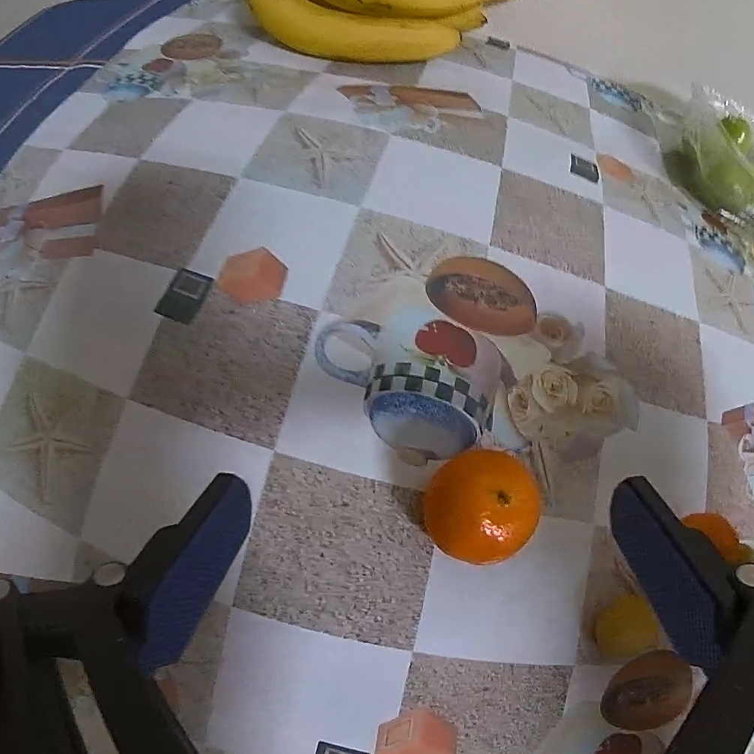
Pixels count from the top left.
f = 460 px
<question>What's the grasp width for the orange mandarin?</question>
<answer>40 mm</answer>
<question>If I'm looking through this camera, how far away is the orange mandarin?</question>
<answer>138 mm</answer>
